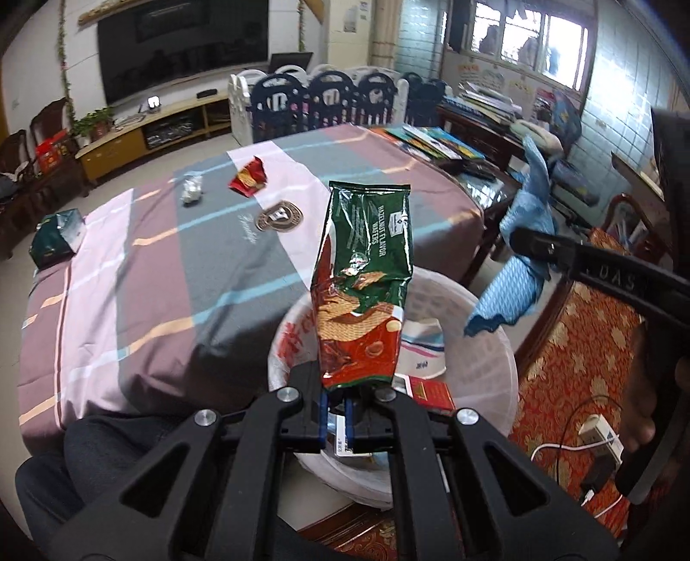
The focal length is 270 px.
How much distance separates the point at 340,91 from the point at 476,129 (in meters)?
1.064

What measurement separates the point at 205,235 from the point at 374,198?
14.63 inches

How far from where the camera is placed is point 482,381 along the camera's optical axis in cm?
28.5

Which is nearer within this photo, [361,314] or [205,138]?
[361,314]

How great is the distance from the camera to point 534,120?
210.8cm

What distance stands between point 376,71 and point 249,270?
2.843 meters

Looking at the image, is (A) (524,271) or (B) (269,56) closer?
(A) (524,271)

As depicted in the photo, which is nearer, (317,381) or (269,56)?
(317,381)

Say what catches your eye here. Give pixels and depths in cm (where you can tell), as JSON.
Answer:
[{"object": "white lined trash bin", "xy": [475, 363], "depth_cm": 31.3}, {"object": "red snack wrapper", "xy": [248, 177], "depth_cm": 48.8}, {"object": "green packet", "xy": [56, 237]}, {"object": "white crumpled wad", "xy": [192, 190], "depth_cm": 44.1}, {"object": "striped tablecloth", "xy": [151, 276], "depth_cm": 33.0}, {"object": "red patterned chair", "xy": [574, 367]}]

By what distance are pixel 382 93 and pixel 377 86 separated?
82mm

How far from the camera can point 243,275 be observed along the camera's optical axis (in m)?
0.337

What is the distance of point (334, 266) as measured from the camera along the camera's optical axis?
0.307 feet

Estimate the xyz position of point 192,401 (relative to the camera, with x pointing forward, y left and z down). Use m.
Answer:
(0.267, 0.173, 0.152)

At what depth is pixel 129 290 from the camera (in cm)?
31.0

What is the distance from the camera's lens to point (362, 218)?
0.097 metres

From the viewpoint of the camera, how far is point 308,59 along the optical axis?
2079 millimetres

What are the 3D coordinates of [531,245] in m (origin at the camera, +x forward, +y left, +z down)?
(0.134, -0.125, -0.020)

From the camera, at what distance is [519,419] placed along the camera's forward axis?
301 millimetres
